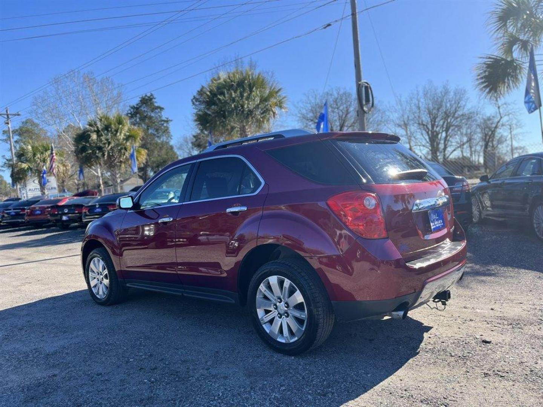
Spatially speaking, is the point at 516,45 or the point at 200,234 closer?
the point at 200,234

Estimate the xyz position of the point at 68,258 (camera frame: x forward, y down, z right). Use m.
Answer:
(10.55, 1.37, -5.03)

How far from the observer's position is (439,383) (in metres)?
3.07

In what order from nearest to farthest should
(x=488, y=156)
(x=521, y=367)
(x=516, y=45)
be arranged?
(x=521, y=367) < (x=516, y=45) < (x=488, y=156)

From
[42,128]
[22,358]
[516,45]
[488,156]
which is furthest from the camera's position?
[42,128]

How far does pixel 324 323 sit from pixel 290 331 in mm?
376

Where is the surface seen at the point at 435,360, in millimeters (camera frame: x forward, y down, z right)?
(3469, 1276, 1334)

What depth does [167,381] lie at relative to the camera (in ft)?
11.0

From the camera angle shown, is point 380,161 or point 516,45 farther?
point 516,45

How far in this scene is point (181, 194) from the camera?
4.70 metres

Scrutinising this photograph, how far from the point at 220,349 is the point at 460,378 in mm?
2035

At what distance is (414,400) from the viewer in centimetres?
287

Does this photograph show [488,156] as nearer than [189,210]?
No

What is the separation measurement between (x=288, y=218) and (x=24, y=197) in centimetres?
4386

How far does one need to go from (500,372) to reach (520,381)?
0.52ft

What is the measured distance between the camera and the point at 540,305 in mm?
4613

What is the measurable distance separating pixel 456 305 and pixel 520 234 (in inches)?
190

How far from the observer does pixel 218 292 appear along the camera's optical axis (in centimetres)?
420

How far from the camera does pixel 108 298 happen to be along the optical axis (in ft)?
18.3

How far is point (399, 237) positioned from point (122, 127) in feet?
64.8

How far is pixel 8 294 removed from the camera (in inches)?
270

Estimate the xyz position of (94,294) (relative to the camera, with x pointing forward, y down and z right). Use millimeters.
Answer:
(5828, 1251, -2427)

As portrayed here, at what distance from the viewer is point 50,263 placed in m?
9.93
